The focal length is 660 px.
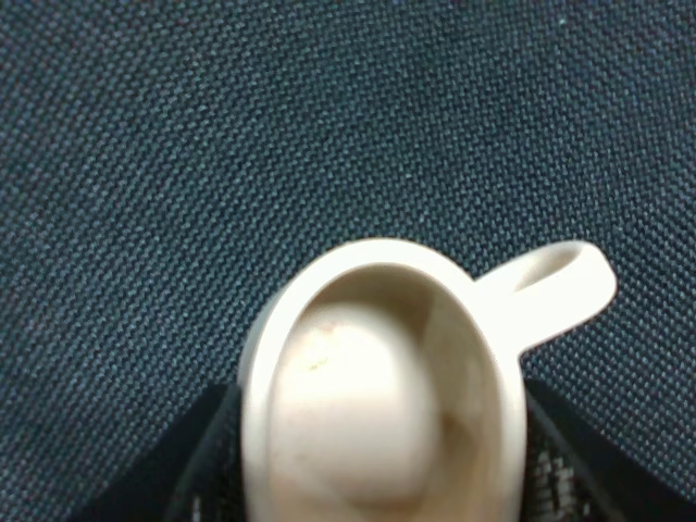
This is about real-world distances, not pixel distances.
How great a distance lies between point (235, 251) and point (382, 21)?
2.03 inches

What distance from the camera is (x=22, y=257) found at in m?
0.128

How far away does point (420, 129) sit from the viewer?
12.7 centimetres

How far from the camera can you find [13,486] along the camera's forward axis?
0.132 m

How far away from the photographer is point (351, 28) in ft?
0.408

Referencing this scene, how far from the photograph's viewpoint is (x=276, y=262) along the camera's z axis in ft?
0.425

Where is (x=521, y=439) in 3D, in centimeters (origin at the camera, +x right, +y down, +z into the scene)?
(2.6, 2.7, 10.1)

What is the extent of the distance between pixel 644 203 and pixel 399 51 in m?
0.055

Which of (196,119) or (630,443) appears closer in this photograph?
(630,443)

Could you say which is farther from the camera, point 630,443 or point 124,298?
point 124,298

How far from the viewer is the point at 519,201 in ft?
0.423

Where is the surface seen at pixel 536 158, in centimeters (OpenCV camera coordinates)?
(3.6, -2.0, 12.8)

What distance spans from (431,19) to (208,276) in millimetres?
65

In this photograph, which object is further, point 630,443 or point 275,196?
point 275,196

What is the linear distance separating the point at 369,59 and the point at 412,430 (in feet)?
0.225

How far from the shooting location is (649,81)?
12.6 centimetres

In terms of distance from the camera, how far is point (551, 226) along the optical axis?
129mm

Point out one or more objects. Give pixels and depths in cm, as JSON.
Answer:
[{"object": "small cream cup", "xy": [381, 393], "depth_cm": 11.6}]
